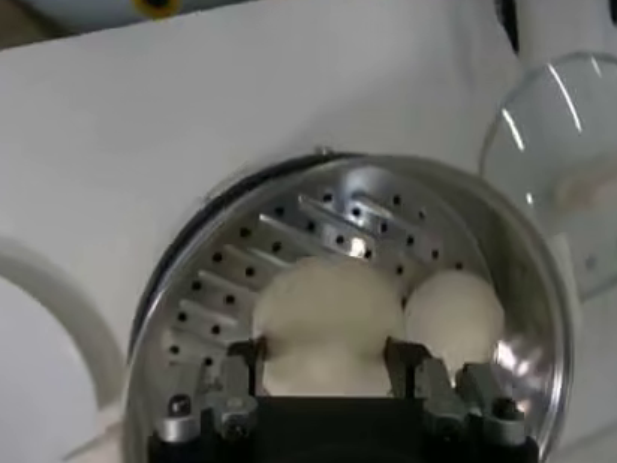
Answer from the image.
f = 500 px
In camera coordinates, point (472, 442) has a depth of 5.8 inches.
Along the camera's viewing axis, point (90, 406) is 17.1 inches out.
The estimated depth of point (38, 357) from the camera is 16.6 inches.
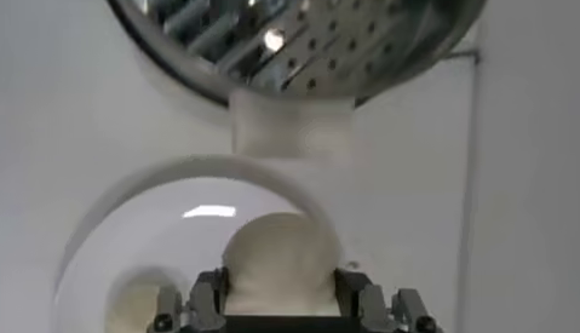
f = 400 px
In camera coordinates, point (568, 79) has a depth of 16.1 inches.
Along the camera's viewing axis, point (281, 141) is 10.5 inches out.
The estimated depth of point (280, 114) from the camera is 10.3 inches.
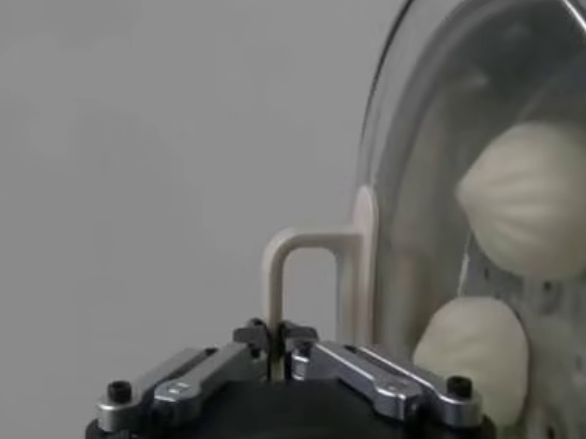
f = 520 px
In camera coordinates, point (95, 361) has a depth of 19.8 inches.
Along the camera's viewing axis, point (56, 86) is 20.7 inches out.
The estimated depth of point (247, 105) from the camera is 21.6 inches.
